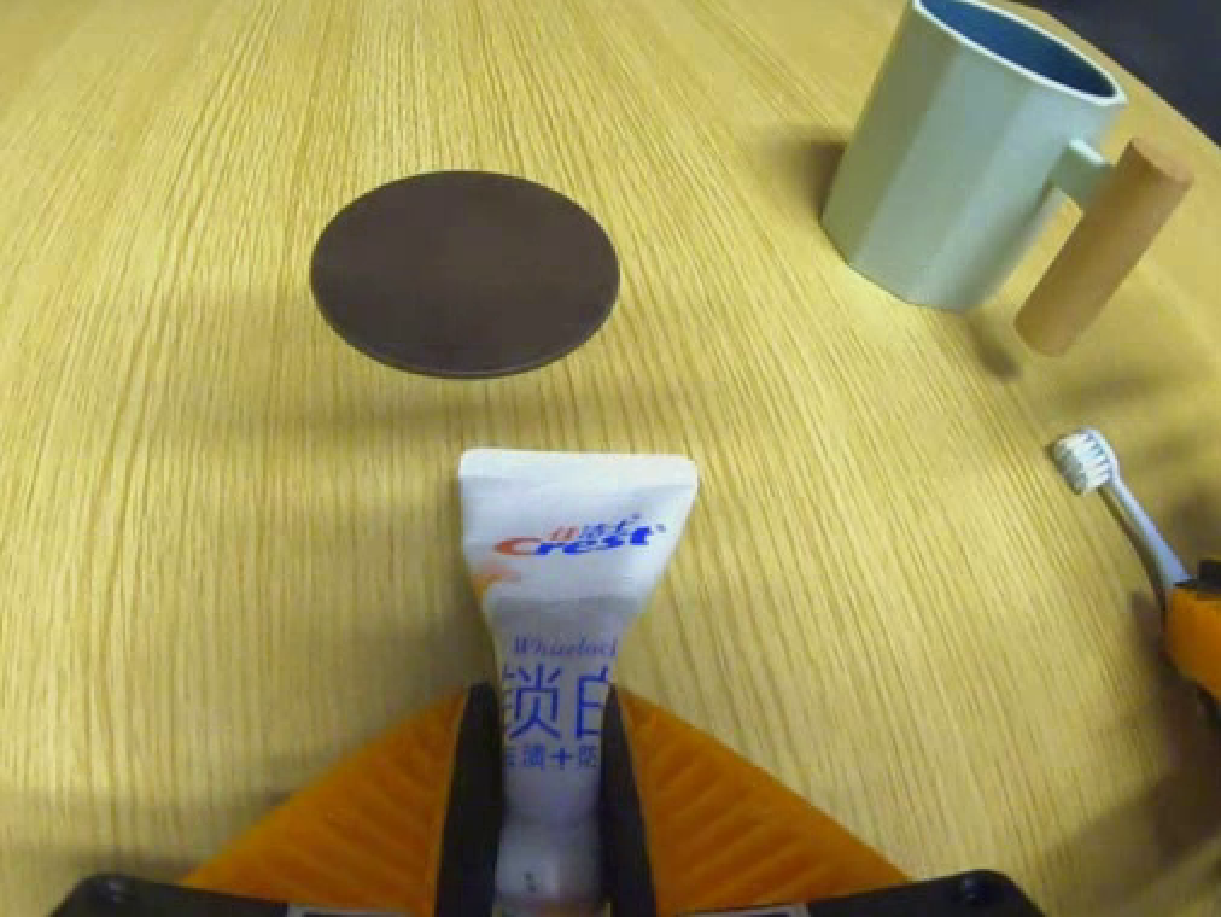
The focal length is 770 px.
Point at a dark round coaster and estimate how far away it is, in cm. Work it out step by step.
Location: (459, 257)
Edges: (312, 275), (618, 275)
Apparent size = 618 - 312 = 306 px
Actual size ≈ 9.2 cm
Depth = focal length · actual size / apparent size = 770 · 9.2 / 306 = 23.2 cm
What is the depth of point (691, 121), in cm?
29.9
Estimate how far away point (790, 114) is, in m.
0.317
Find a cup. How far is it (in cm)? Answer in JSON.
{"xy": [995, 100], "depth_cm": 18.1}
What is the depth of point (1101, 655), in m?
0.165
